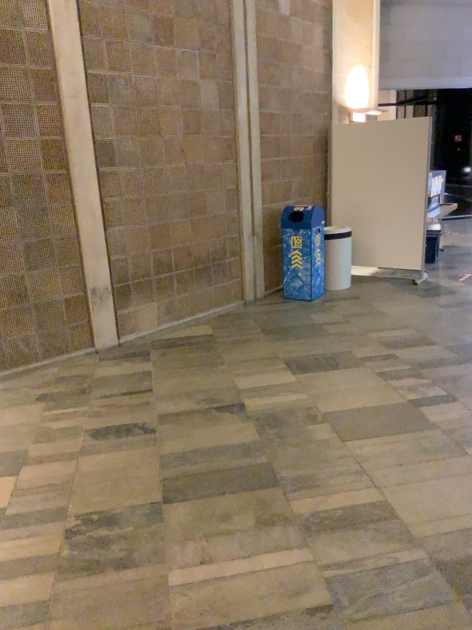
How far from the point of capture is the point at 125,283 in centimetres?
475

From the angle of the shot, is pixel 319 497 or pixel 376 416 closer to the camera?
pixel 319 497

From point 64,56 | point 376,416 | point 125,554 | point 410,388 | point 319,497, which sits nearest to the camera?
point 125,554

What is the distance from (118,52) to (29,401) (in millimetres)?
2900

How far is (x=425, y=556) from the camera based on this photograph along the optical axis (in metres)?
2.13

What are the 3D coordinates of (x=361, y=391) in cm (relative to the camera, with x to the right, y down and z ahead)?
(88, 58, 362)

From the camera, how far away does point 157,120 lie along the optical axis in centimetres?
474

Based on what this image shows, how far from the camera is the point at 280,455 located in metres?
2.91

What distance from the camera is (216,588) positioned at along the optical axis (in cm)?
203

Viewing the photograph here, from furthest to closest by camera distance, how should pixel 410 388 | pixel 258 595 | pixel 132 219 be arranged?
pixel 132 219
pixel 410 388
pixel 258 595

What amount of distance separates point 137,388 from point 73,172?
1.83 meters

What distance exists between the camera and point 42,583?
6.86ft

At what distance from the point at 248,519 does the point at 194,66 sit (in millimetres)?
4166

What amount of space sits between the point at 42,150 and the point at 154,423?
2.29m

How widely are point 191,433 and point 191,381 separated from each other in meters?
0.76

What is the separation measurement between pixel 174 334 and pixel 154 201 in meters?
1.25

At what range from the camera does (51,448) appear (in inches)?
122

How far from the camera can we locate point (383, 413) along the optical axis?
3297 millimetres

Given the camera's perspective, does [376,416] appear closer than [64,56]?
Yes

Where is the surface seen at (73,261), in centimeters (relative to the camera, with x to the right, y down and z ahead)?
(-136, -40, 439)

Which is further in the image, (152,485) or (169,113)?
(169,113)

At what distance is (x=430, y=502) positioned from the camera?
2438 millimetres

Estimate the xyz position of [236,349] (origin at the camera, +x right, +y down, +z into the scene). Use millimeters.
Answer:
(9, 357, 4500)
